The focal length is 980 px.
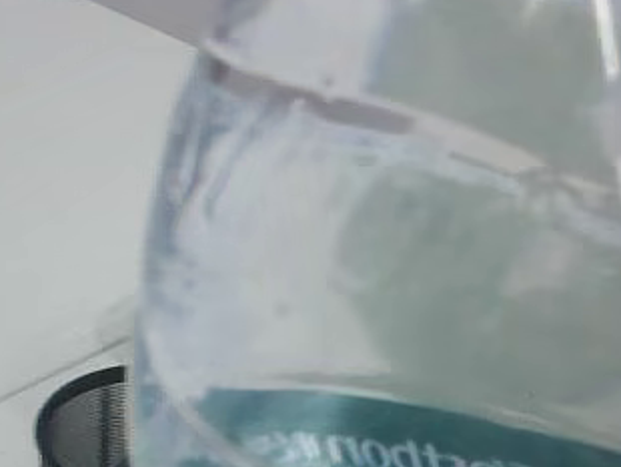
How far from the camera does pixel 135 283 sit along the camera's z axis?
70.9 cm

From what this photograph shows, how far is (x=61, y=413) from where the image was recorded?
44.4 centimetres

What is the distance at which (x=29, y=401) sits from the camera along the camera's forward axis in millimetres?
587

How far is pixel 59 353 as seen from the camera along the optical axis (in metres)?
0.629

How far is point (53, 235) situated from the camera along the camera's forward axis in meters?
0.750

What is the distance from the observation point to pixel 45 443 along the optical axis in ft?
1.353

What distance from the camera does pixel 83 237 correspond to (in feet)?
2.472

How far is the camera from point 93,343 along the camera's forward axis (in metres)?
0.643
